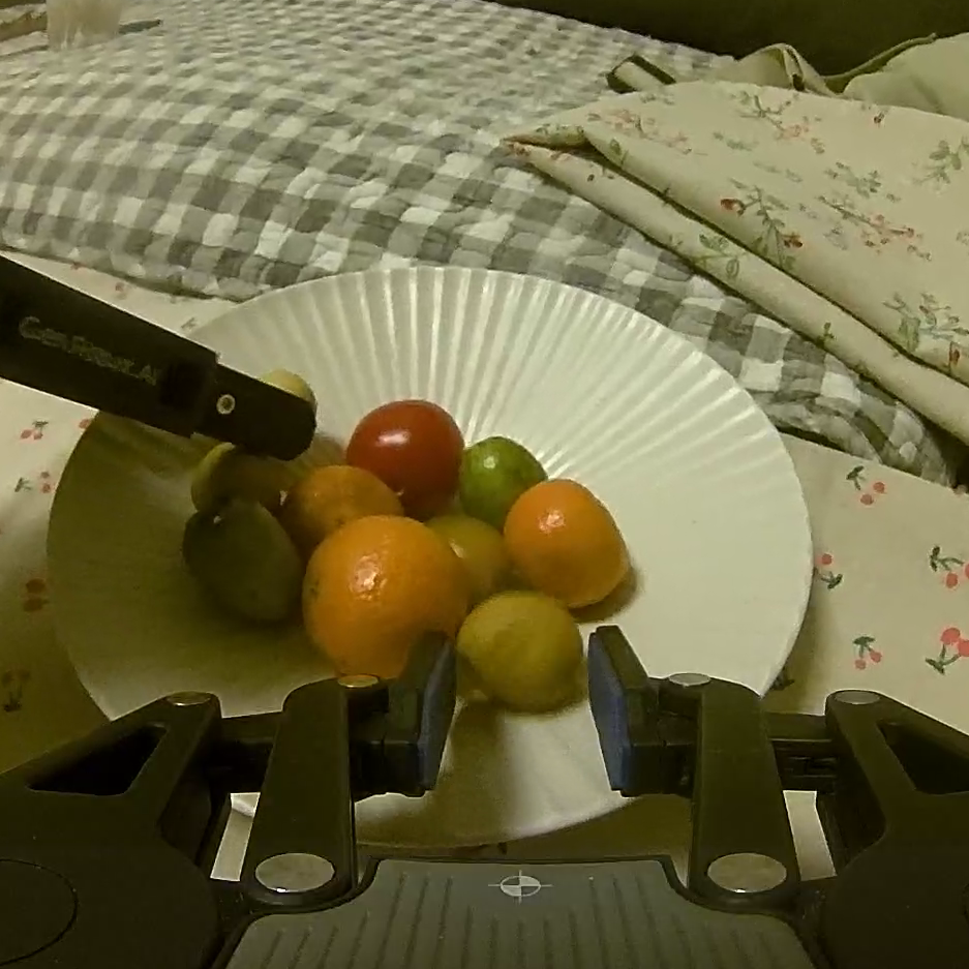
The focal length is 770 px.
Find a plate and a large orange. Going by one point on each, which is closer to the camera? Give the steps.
Plate: at (625, 389), depth ≈ 25.3 cm
Large orange: at (384, 594), depth ≈ 16.6 cm
Comparison: 16.6 < 25.3
Closer: large orange
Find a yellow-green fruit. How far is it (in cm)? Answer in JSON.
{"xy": [521, 646], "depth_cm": 16.7}
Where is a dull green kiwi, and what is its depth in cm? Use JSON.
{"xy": [241, 559], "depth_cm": 17.9}
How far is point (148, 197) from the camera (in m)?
0.332
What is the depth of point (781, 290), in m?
0.277
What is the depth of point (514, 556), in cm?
19.5
